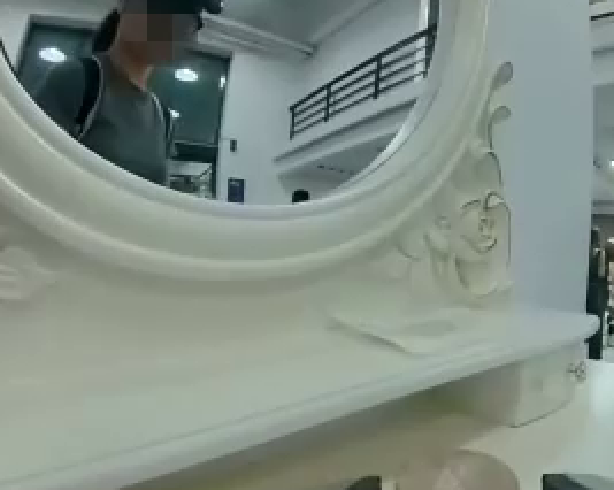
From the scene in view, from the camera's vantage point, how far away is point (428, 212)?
0.33m

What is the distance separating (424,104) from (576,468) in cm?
38.3

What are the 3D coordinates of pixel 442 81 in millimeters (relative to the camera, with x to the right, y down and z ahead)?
(137, -190, 364)

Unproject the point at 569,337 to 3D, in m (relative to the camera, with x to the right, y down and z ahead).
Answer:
(0.234, 0.080, 0.246)

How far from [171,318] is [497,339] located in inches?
9.16

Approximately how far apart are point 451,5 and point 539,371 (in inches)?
17.31

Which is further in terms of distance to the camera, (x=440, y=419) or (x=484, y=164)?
(x=484, y=164)

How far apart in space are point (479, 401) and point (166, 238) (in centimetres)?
28.2

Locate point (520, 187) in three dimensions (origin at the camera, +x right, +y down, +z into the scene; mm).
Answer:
(299, -97, 443)

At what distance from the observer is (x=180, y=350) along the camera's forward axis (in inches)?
8.86

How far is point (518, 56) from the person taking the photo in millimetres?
442

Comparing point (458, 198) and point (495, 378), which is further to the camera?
point (458, 198)

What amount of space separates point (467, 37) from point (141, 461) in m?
0.47

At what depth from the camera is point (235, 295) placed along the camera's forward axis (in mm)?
247

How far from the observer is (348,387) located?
162 millimetres

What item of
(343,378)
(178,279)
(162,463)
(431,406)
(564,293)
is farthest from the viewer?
(564,293)

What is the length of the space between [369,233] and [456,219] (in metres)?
0.12

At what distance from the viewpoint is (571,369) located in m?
0.26

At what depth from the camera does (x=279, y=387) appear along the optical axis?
0.17 metres

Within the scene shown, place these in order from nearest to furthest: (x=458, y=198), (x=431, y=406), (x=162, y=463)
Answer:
(x=162, y=463)
(x=431, y=406)
(x=458, y=198)

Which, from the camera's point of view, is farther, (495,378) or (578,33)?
(578,33)

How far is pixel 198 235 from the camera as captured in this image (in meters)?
0.23

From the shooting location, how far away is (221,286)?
241 millimetres
